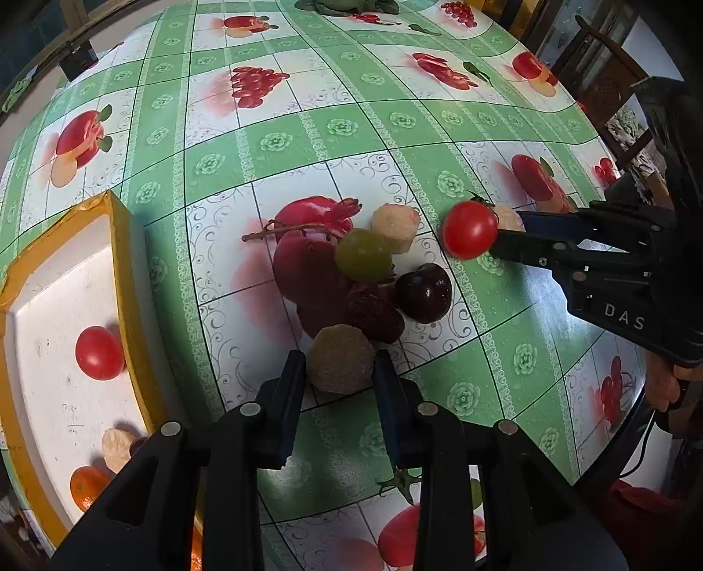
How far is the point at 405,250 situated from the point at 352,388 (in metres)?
0.077

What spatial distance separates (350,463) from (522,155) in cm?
27.6

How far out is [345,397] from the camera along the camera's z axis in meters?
0.124

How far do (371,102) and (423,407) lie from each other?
0.716ft

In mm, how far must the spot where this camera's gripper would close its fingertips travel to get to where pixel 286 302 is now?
38

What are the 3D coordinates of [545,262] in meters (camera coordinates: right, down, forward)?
(0.106, -0.013, 0.108)

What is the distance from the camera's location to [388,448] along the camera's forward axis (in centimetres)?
7.5

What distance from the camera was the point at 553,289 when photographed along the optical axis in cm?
14.9

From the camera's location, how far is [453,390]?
5.00 inches

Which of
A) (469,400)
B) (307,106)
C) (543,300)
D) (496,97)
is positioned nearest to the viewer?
(469,400)

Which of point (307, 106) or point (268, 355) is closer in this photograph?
point (268, 355)

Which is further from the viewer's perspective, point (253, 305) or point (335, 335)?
point (253, 305)

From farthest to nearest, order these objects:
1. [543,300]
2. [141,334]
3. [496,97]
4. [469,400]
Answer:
[496,97]
[543,300]
[469,400]
[141,334]

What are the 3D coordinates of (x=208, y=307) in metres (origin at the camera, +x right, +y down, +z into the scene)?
(-0.068, 0.010, 0.131)

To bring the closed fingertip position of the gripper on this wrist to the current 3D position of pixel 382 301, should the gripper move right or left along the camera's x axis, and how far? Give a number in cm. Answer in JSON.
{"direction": "right", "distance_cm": 2.1}

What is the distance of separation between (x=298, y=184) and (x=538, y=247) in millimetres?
142

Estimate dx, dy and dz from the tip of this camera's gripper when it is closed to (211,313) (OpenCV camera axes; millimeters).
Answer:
(-66, -21, 0)

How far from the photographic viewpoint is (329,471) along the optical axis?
0.366 feet

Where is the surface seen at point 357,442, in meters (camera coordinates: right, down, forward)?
(0.010, 0.076, 0.117)

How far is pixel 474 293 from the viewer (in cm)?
14.3

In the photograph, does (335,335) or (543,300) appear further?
(543,300)

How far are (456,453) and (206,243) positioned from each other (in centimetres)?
15.2

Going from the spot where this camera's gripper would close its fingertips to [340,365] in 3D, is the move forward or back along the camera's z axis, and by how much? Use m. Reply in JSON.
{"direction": "back", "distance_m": 0.020}

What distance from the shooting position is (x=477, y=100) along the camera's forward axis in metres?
0.206

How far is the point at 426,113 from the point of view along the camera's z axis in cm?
18.7

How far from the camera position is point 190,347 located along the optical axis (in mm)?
125

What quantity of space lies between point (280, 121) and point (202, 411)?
0.197 m
